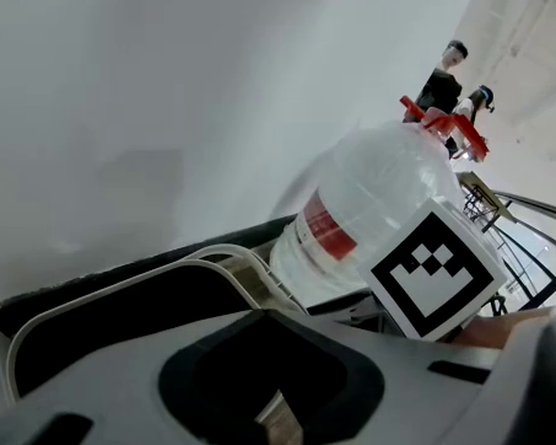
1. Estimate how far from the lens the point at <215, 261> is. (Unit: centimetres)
44.4 cm.
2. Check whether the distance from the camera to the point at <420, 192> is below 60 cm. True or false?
True.
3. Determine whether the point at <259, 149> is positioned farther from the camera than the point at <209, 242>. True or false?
False.
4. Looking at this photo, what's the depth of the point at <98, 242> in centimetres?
18.0 cm.
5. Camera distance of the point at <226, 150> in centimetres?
23.8 cm.
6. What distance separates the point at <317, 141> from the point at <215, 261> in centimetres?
37.1 cm.
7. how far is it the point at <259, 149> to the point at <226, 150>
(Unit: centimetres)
6.2 cm.
